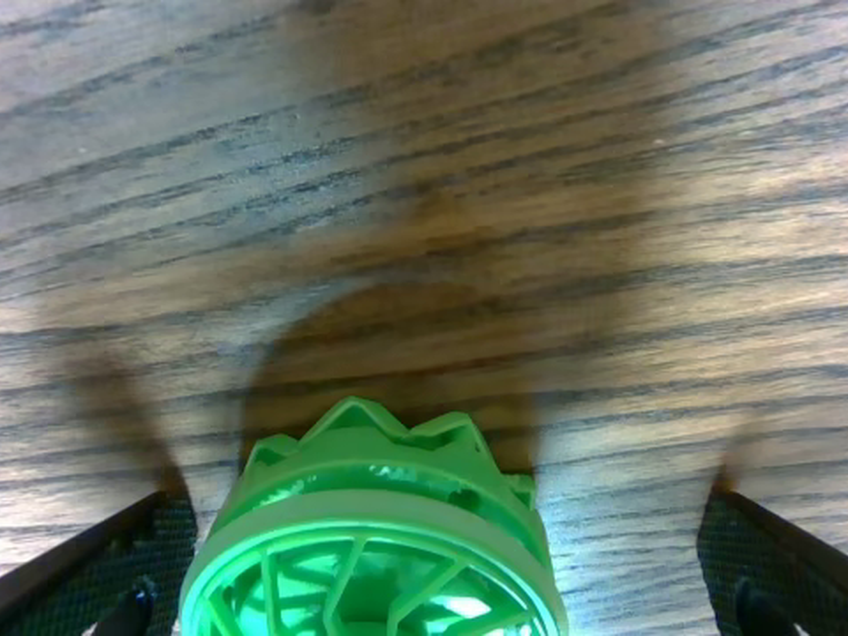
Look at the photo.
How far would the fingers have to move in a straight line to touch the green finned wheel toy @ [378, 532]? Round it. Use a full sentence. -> The separation between the fingertips and the green finned wheel toy @ [378, 532] measures 3 cm.
